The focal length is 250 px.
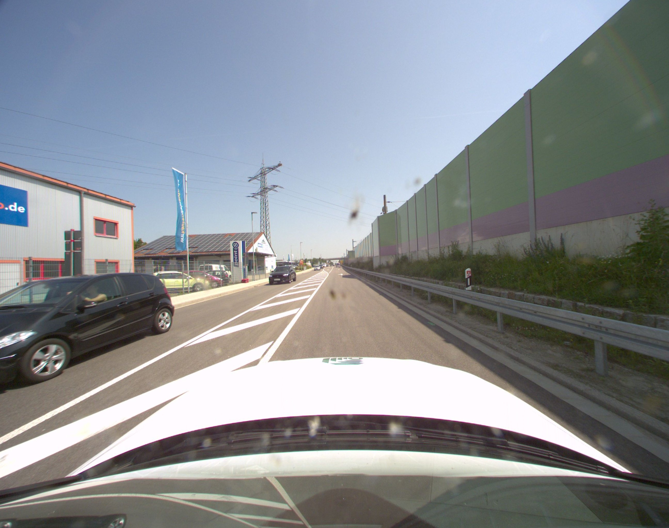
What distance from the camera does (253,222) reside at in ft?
91.4

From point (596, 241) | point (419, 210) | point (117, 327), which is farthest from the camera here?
point (419, 210)

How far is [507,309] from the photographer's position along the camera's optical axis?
4841 mm

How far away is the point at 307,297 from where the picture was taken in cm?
1166

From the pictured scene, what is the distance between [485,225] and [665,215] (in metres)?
5.90

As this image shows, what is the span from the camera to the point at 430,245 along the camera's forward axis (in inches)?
679

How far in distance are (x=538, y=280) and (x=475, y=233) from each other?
5.19 m

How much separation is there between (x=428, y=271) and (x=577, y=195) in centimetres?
833

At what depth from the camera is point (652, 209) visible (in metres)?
5.11

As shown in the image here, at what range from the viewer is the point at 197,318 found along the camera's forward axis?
8.25 meters

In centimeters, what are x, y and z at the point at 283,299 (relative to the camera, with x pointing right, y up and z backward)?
(-250, -167, -1129)

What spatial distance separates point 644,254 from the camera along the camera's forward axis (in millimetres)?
4766

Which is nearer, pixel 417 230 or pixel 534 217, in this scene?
pixel 534 217

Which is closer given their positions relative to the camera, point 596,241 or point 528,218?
point 596,241

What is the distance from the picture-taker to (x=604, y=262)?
529 centimetres

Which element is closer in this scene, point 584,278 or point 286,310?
point 584,278

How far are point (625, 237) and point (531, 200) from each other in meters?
2.96

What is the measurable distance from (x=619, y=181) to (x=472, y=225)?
6.14 m

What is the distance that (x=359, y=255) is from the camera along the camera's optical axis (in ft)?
219

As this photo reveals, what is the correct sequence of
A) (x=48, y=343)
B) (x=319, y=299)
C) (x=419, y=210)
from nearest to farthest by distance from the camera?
(x=48, y=343) < (x=319, y=299) < (x=419, y=210)

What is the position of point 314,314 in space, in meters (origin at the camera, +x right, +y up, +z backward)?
(-0.78, -1.59, -7.77)

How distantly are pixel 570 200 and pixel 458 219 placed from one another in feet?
20.6

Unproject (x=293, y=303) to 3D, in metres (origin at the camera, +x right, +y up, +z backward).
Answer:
(-1.86, -1.62, -10.08)
